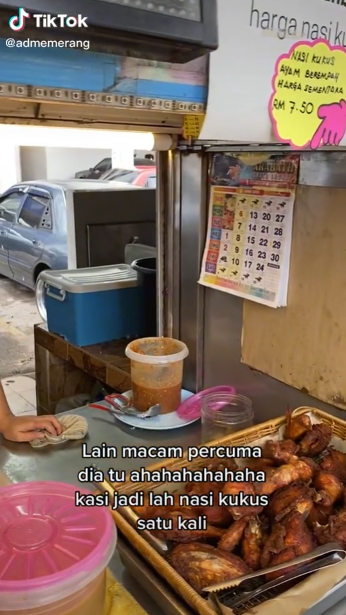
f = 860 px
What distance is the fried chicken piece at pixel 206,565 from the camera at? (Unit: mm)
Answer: 1592
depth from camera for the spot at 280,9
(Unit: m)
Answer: 1.606
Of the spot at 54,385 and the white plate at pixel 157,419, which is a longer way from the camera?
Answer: spot at 54,385
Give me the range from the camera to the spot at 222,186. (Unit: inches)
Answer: 88.6
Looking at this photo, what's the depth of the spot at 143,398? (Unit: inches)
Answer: 87.7
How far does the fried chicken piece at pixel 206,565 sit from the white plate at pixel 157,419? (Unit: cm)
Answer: 63.7
